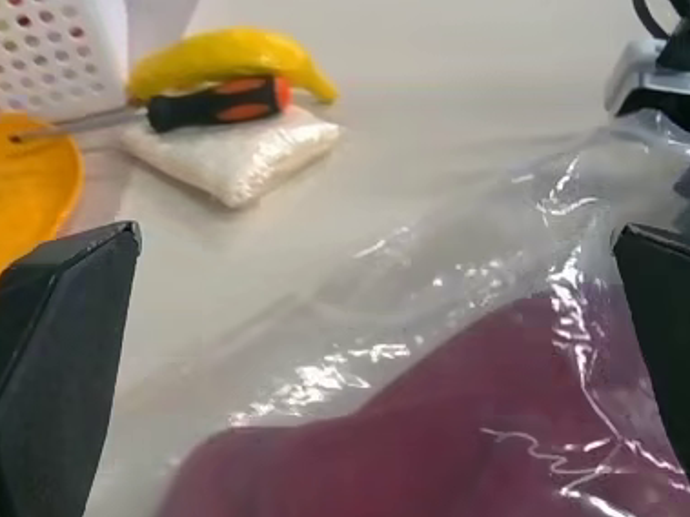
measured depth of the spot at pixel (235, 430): 29 cm
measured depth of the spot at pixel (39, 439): 7 cm
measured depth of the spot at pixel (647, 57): 32 cm
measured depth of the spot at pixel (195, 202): 41 cm
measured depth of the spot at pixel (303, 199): 40 cm
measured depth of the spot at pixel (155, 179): 42 cm
